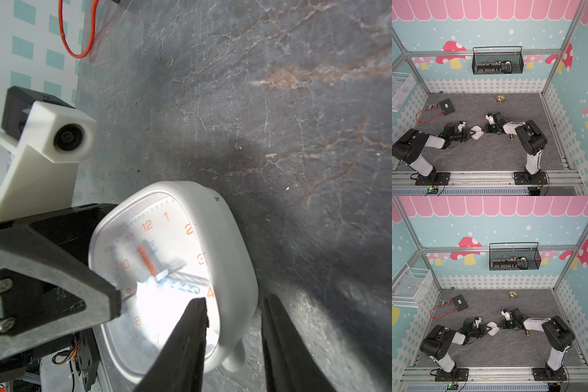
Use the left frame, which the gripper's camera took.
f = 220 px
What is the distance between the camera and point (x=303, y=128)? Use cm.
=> about 10.5 cm
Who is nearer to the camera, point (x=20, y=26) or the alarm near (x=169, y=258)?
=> the alarm near (x=169, y=258)
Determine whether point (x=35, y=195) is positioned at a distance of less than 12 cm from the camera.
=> no
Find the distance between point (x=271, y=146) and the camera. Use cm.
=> about 12.1 cm
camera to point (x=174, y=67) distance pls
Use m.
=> about 0.204 m
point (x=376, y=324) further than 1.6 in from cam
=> yes
